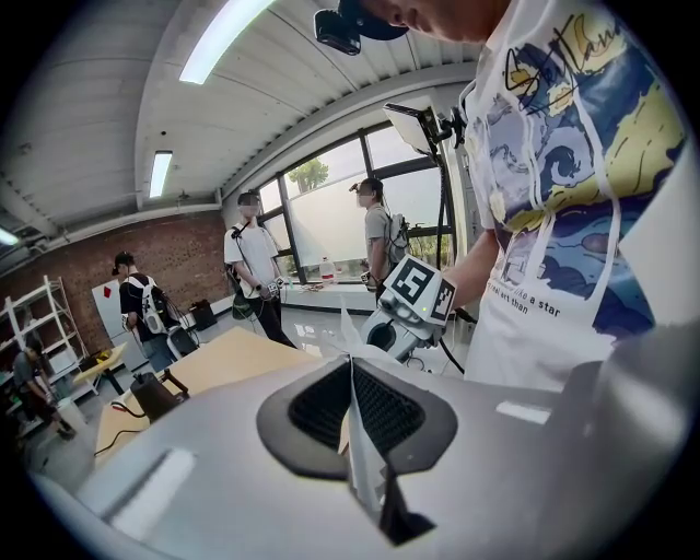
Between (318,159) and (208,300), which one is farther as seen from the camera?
(208,300)

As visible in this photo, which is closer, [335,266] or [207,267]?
[335,266]

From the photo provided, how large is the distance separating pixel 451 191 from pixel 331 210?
66.21 inches

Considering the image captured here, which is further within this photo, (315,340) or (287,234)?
(287,234)

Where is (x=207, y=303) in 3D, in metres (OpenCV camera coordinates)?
(-2.961, 0.524, 2.803)

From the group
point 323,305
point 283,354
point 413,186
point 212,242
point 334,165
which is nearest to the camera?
point 283,354

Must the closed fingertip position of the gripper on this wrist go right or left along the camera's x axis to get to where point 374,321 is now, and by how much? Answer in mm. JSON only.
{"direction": "right", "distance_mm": 33}

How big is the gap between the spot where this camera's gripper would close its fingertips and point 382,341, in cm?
16.0

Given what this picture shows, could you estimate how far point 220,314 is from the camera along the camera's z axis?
3.348m

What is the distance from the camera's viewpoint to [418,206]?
189.3 cm

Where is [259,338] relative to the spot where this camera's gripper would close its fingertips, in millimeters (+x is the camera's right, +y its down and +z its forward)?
(-497, 276, 700)

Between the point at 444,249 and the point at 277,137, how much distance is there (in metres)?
2.956

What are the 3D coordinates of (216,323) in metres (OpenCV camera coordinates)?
(-2.867, 0.966, 2.926)

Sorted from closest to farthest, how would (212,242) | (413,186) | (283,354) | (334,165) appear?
1. (283,354)
2. (413,186)
3. (334,165)
4. (212,242)

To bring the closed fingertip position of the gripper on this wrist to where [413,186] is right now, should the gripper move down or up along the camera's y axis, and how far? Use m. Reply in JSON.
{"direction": "up", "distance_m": 1.212}

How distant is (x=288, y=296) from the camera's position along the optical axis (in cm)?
316.8

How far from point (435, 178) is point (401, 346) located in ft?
7.218

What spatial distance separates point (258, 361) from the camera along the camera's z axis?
2.055 feet

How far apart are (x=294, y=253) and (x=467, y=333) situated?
2954 mm

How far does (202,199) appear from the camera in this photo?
9.282 ft

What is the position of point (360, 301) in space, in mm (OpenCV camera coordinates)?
(165, 337, 2403)

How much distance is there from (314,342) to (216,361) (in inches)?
58.03

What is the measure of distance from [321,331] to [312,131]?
110.76 inches

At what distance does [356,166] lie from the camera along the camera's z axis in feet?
6.788

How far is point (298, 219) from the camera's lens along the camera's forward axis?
2811 mm

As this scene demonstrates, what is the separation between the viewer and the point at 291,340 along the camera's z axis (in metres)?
2.130

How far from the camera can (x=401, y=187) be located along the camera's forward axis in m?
1.906
